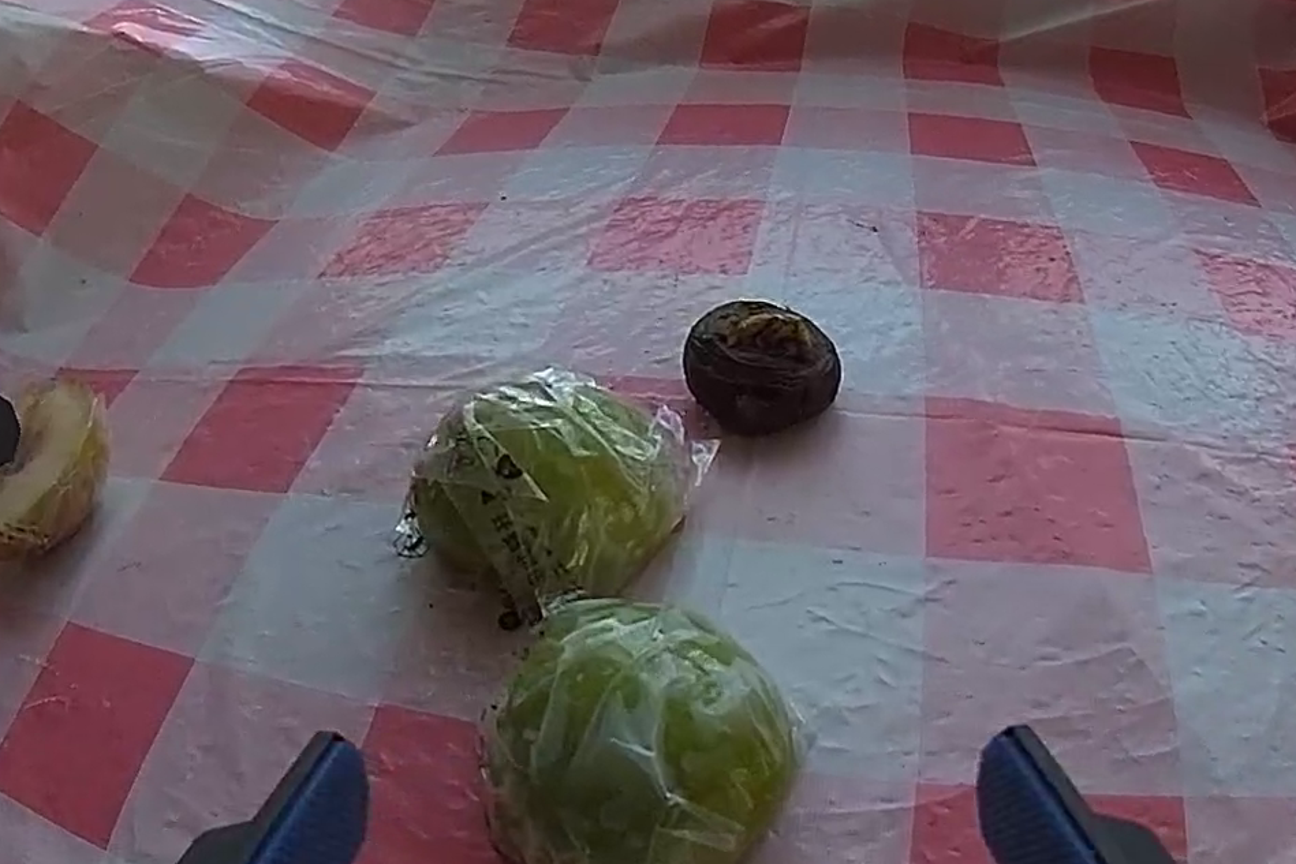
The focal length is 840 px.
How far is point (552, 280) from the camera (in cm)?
28.3
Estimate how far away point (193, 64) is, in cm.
33.9
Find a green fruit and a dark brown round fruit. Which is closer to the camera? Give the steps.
Green fruit: at (637, 743), depth ≈ 12.9 cm
Dark brown round fruit: at (758, 361), depth ≈ 21.0 cm
Depths: 12.9 < 21.0
Closer: green fruit
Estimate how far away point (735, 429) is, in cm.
21.9
